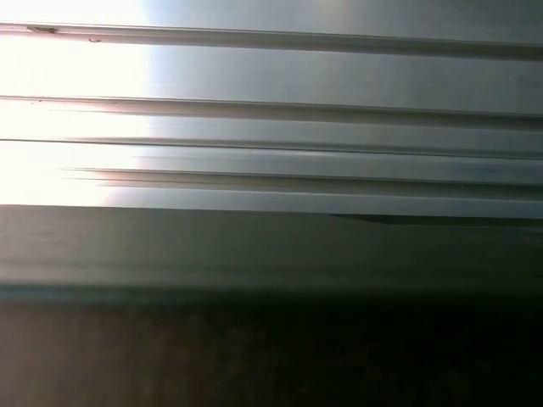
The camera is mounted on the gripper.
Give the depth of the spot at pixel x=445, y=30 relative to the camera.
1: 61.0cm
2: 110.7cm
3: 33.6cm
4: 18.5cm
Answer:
4
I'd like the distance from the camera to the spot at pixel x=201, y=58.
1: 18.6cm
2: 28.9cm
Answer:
1
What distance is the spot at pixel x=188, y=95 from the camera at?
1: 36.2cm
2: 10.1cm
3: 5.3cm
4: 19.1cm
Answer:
4
